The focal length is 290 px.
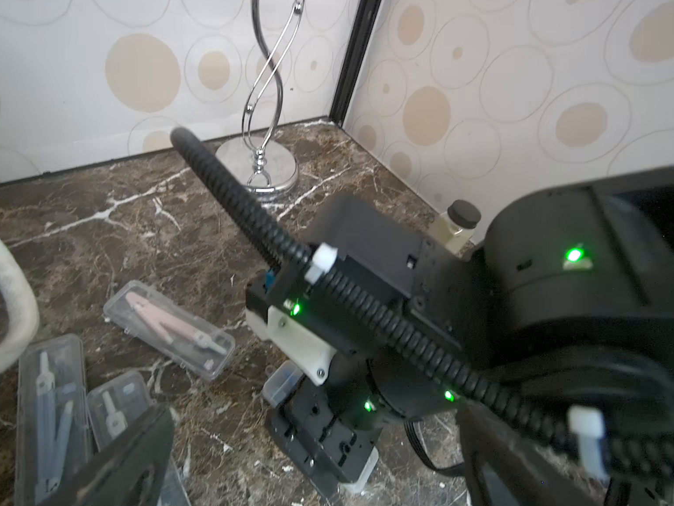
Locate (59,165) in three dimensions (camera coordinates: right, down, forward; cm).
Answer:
(-41.6, -12.3, 40.7)

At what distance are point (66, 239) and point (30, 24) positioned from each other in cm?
23.3

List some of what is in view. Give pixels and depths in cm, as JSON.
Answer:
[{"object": "pink compass", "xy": [168, 324], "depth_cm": 30.1}]

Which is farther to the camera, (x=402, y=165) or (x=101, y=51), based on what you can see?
(x=402, y=165)

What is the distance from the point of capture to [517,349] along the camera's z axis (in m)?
0.107

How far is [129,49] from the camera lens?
1.274 feet

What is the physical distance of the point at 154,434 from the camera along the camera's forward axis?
81mm

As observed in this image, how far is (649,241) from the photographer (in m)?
0.103

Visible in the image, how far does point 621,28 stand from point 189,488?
2.232 ft

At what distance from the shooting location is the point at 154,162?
44.9 cm

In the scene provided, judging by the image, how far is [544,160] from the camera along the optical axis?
0.505 m

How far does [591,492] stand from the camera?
35.3cm

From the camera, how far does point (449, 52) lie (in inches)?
21.34

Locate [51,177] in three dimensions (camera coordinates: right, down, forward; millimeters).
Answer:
(-399, -99, 378)

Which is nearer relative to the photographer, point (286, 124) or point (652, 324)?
point (652, 324)

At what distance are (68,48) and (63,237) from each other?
225 millimetres

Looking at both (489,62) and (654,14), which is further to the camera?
(489,62)

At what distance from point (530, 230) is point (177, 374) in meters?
0.315
